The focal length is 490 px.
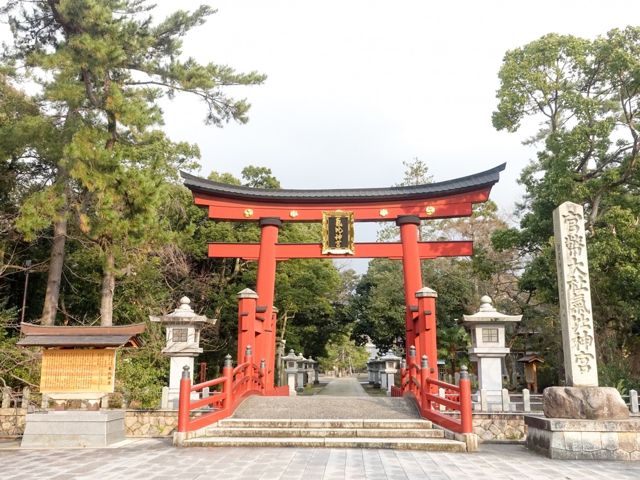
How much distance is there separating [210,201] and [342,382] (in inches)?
1099

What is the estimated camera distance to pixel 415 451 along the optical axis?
689 cm

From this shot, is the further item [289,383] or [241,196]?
[289,383]

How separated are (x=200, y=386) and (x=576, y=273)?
6027 millimetres

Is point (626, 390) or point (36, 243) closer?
point (626, 390)

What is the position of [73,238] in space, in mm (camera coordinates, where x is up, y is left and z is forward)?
(52, 6933, 13629)

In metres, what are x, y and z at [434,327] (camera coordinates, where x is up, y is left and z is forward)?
(-2.01, -2.63, 11.16)

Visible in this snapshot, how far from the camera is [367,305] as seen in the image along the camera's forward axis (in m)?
26.2

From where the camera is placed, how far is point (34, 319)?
15.1 metres

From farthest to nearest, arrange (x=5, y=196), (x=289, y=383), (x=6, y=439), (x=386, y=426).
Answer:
(x=289, y=383) → (x=5, y=196) → (x=6, y=439) → (x=386, y=426)

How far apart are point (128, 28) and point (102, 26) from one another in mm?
847

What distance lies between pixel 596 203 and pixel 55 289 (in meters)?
16.0

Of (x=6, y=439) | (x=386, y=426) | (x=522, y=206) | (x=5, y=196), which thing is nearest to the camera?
(x=386, y=426)

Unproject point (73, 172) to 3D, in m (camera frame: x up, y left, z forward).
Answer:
(1.60, 5.82, 11.43)

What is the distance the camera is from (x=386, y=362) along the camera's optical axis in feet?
69.5

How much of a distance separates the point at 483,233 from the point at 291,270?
12516 millimetres

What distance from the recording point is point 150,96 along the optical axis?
14.9 metres

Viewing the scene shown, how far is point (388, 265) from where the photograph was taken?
1121 inches

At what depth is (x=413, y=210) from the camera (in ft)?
45.0

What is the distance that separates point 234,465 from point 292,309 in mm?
16787

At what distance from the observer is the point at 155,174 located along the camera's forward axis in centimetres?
1261

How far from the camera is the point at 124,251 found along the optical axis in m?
14.7
